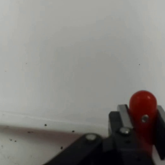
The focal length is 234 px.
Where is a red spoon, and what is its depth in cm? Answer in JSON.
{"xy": [143, 103], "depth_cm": 15.4}
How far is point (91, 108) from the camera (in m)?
0.246
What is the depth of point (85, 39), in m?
0.255
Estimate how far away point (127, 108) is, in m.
0.159
